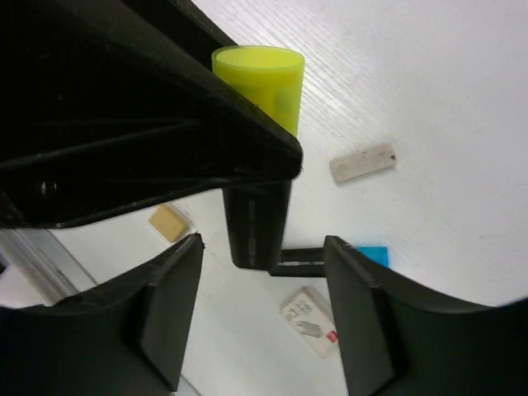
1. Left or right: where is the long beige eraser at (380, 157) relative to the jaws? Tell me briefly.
Confirmed: right.
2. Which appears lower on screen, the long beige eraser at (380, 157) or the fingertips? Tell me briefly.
The fingertips are lower in the picture.
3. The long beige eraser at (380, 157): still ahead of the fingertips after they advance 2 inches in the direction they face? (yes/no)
Yes
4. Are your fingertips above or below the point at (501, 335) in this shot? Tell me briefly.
In the shot, the fingertips are above the point at (501, 335).
